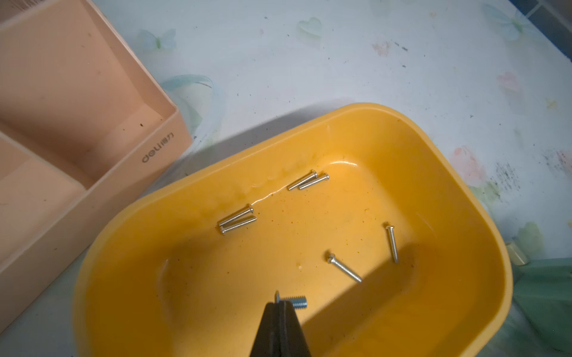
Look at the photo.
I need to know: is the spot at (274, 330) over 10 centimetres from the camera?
No

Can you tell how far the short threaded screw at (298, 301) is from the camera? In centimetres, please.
Around 16.7 centimetres

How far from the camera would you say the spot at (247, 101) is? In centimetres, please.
Around 22.8 centimetres

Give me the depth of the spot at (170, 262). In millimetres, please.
Around 164 millimetres

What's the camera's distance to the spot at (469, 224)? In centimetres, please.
Around 14.4 centimetres

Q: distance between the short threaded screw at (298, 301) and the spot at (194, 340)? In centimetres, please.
Around 8.4 centimetres

